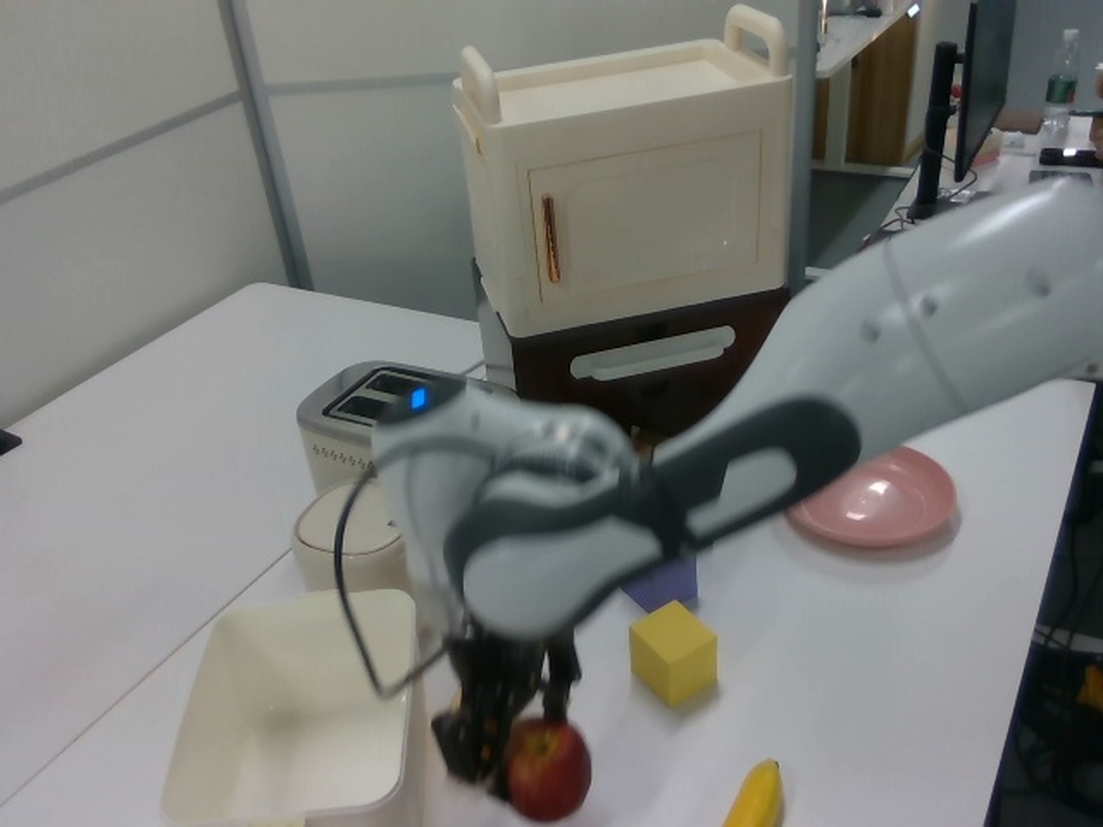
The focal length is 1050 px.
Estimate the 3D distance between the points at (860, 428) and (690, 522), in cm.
10.4
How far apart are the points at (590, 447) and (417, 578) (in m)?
0.168
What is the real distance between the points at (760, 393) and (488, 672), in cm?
33.1
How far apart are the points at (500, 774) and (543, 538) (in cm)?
31.2
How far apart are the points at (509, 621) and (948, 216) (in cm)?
33.1
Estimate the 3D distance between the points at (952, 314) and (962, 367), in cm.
3.0
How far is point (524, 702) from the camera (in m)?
0.828
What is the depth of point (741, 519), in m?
0.574
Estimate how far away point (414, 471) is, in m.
0.689
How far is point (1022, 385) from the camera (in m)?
0.559
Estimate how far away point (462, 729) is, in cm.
77.7
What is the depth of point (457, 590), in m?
0.625
